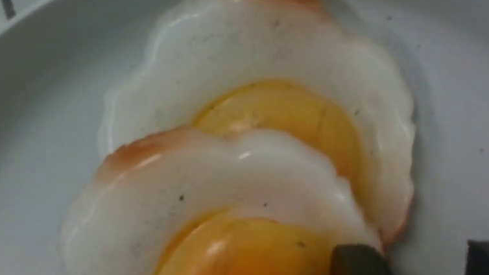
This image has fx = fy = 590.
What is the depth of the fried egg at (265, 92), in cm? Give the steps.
Actual span ≈ 6.4 cm
Edges: (146, 56), (413, 137)
Span in the image = sqrt((413 - 146)^2 + (137 - 56)^2) = 279 px
Distance = focal length * actual span / span in the image = 590 * 6.4 / 279 = 13.5 cm
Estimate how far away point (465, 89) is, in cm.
13.1
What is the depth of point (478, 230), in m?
0.14
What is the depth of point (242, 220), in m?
0.12
